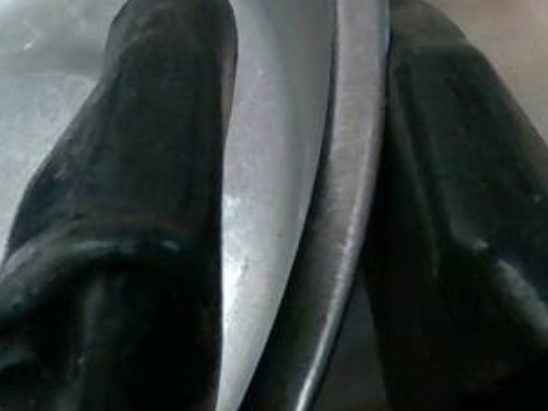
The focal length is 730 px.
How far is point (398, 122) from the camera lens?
6.8cm

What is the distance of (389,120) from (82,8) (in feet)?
0.378

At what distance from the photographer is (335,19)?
3.24 inches

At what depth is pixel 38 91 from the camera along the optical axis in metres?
0.163

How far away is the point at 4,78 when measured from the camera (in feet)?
0.561

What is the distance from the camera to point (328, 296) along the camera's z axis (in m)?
0.067

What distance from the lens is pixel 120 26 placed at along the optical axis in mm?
82

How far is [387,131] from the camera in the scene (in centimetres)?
7.0

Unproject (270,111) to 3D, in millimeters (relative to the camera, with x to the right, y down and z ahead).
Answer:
(-1, -17, 128)

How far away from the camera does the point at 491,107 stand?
0.068 meters

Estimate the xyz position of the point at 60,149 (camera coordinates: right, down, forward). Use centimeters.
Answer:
(-2.0, -0.5, 6.7)

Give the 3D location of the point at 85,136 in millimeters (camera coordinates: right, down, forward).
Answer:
(-17, -6, 66)

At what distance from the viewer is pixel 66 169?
0.214 ft
